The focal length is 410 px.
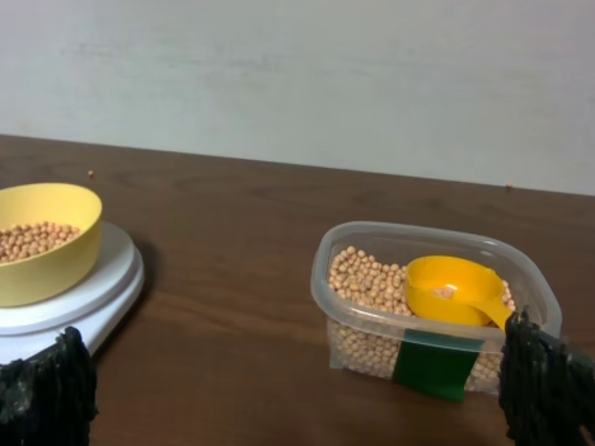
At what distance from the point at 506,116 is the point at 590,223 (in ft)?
0.553

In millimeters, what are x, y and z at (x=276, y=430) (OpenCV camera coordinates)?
(-14, 132, 262)

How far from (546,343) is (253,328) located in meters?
0.274

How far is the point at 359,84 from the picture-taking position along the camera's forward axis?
21.98 inches

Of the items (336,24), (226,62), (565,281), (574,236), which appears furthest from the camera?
(226,62)

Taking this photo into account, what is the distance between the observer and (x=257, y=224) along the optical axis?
1.570 feet

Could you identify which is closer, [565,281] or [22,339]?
[22,339]

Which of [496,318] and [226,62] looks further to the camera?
[226,62]

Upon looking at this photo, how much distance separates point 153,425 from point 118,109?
0.516m

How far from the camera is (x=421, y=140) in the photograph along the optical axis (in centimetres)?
58.3

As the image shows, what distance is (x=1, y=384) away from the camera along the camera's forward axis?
0.228ft

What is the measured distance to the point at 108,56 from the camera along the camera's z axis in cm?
59.2

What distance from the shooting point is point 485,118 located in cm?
55.5

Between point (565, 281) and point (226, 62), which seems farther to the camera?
point (226, 62)

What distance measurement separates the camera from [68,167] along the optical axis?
0.596 meters

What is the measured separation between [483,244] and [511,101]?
0.304 meters

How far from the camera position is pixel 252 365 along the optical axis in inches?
12.03

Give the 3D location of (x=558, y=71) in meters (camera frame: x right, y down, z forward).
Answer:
(0.323, -0.188, 0.514)

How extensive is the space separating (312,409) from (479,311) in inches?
5.00

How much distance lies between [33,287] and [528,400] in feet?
0.971

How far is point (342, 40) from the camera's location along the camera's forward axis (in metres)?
0.534

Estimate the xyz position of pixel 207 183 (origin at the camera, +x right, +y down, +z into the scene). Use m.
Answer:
(-0.123, -0.054, 0.564)

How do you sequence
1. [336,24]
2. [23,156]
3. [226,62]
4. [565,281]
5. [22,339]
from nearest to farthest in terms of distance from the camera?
[22,339] < [565,281] < [336,24] < [226,62] < [23,156]
